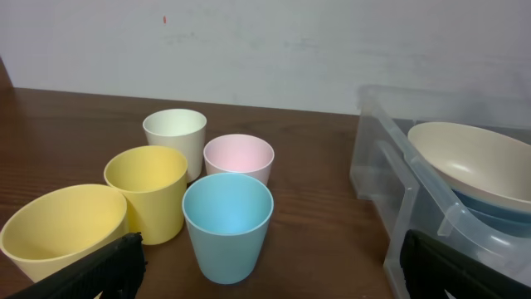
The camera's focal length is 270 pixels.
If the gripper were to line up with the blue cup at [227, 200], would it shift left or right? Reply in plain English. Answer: To line up with the blue cup at [227, 200], the gripper must shift left.
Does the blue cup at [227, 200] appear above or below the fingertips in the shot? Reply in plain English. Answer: The blue cup at [227, 200] appears above the fingertips in the shot.
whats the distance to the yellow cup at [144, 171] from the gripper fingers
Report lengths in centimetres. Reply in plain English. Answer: The gap between the jaw tips and the yellow cup at [144, 171] is about 24.2 centimetres.
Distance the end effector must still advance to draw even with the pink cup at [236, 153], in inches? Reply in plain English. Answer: The fingertips would draw even with the pink cup at [236, 153] after a forward move of 9.0 inches.
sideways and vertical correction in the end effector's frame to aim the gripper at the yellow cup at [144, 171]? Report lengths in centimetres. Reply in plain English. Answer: The alignment correction needed for the yellow cup at [144, 171] in the tool frame is 13.5 centimetres to the left and 7.9 centimetres down.
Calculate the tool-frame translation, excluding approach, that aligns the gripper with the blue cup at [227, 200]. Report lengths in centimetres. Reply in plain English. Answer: To center the blue cup at [227, 200] on the tool axis, the gripper moves 4.0 centimetres to the left and 9.3 centimetres down.
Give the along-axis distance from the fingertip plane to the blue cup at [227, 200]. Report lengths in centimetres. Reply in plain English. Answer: The blue cup at [227, 200] lies ahead of the gripper tips, along the gripper axis, by 15.2 centimetres.
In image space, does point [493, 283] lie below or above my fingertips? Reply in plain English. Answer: Point [493, 283] appears below the fingertips in the camera image.
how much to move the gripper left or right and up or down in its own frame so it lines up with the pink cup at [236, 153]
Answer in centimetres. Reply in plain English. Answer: The alignment correction needed for the pink cup at [236, 153] in the gripper's frame is 3.8 centimetres to the left and 7.8 centimetres down.
